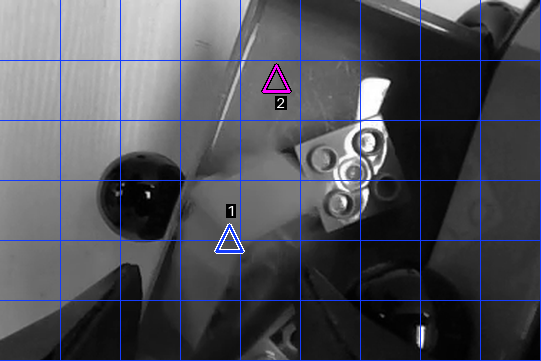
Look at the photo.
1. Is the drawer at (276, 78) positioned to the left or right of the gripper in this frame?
Right
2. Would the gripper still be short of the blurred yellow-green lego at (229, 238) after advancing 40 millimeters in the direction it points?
No
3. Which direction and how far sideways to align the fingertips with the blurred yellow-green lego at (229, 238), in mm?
3 millimeters right
